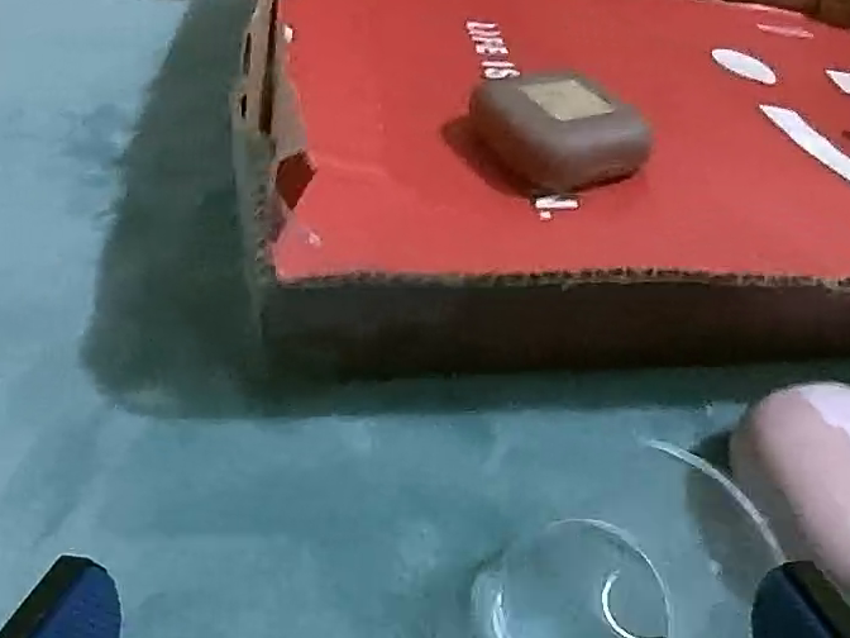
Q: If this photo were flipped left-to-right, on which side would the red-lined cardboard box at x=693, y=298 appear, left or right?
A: left
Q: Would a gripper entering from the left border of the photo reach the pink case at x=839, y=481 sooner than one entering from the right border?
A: no
